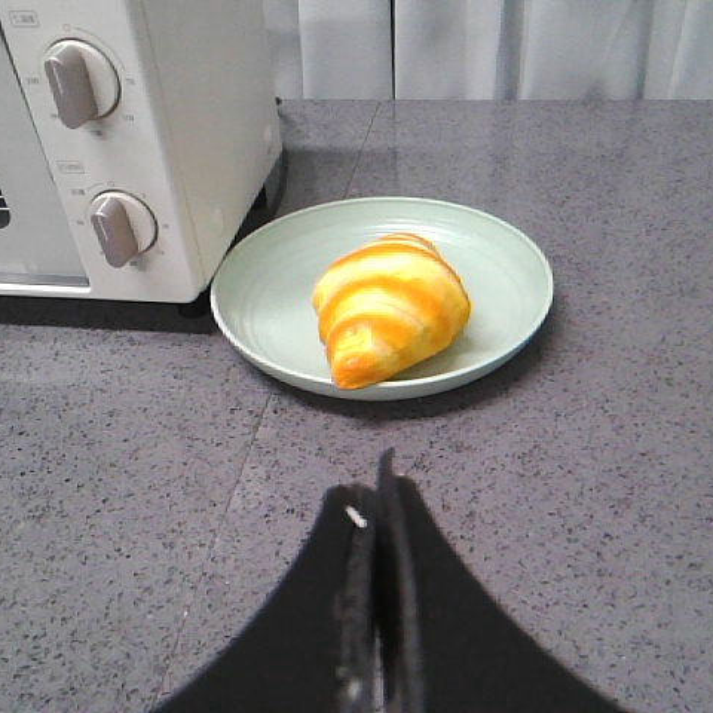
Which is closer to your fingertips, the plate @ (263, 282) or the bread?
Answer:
the bread
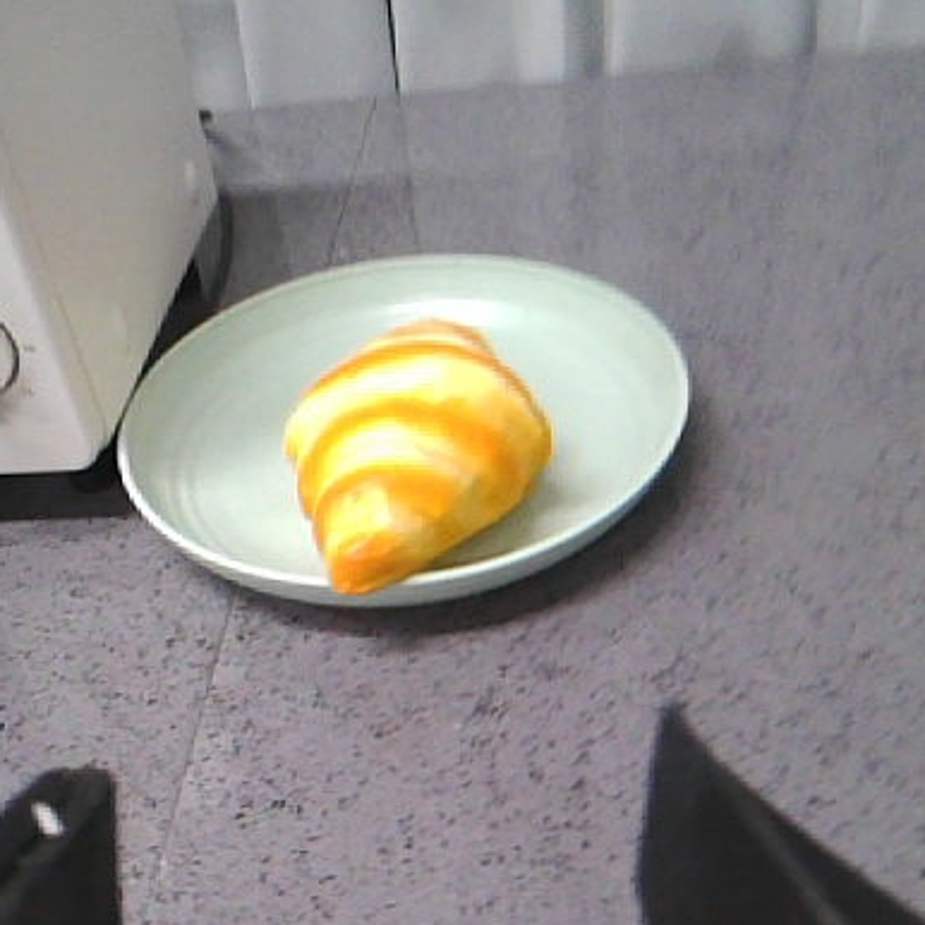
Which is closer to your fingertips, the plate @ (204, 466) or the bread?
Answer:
the bread
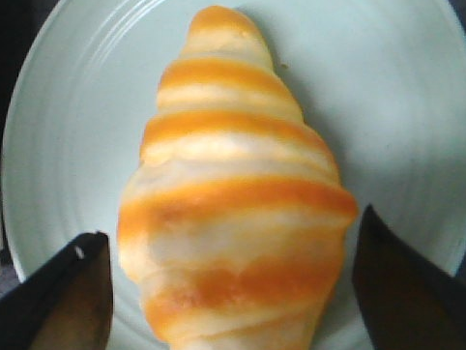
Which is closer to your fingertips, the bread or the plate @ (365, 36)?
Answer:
the bread
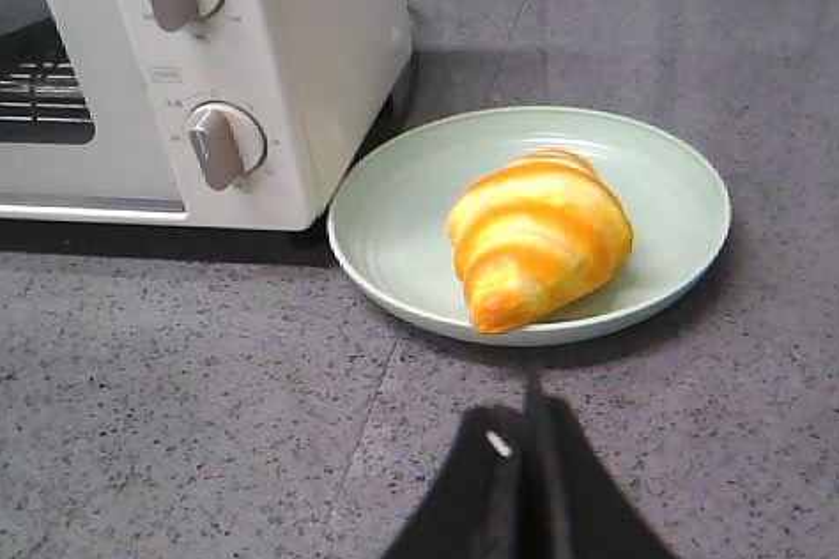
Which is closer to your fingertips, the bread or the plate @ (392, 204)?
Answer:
the bread
